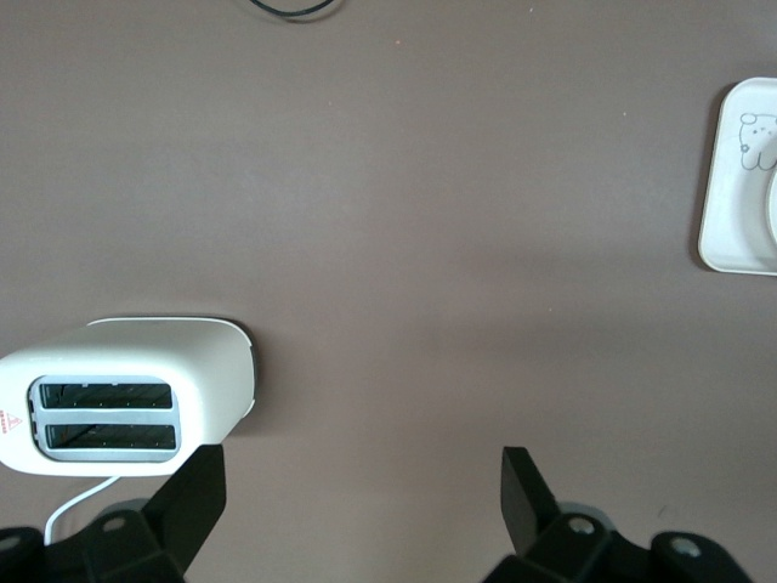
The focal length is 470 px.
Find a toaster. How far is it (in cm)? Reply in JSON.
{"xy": [123, 395], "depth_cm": 49.1}
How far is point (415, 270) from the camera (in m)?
0.578
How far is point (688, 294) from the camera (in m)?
0.576
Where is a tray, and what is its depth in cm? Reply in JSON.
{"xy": [729, 159], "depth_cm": 54.5}
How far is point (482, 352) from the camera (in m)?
0.592
